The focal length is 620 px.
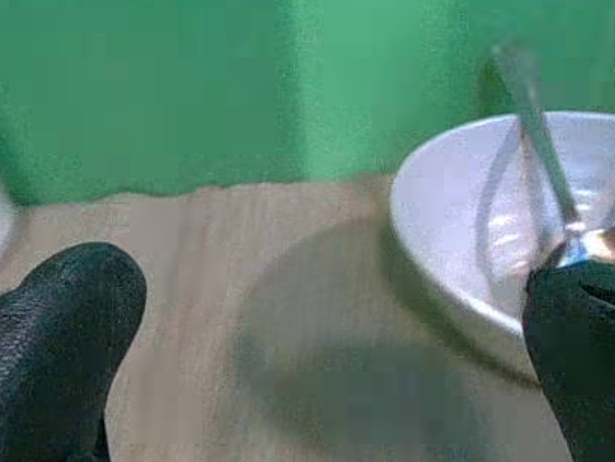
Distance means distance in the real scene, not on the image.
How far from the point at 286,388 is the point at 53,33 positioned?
0.207 m

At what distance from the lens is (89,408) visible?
8.0 cm

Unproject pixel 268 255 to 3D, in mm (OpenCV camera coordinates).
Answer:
(-20, 13, 309)

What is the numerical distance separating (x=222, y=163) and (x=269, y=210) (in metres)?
0.041

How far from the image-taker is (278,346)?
0.878ft

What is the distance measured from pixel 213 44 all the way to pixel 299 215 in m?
0.099

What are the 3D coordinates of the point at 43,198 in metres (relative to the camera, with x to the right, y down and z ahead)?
(-0.156, -0.019, 0.357)

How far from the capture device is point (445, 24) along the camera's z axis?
30.3cm

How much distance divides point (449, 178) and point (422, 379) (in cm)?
8.8

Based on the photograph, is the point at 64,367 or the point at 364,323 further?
the point at 364,323

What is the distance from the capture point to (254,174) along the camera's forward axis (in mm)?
353

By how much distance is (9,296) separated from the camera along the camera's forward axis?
0.251 ft

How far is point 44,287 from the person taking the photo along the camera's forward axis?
7.8 cm

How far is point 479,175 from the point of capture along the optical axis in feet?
0.919

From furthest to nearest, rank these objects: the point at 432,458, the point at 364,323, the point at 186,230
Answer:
1. the point at 186,230
2. the point at 364,323
3. the point at 432,458

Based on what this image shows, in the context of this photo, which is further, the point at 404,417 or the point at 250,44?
the point at 250,44

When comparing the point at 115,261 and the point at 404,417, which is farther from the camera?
the point at 404,417

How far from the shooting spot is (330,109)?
0.330 metres

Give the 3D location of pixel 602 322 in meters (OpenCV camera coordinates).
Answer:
(0.038, 0.012, 0.081)

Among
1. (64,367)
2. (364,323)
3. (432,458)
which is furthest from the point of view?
(364,323)

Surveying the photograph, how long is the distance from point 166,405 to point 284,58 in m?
0.177

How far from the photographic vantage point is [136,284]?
3.87 inches

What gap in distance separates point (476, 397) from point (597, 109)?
179mm
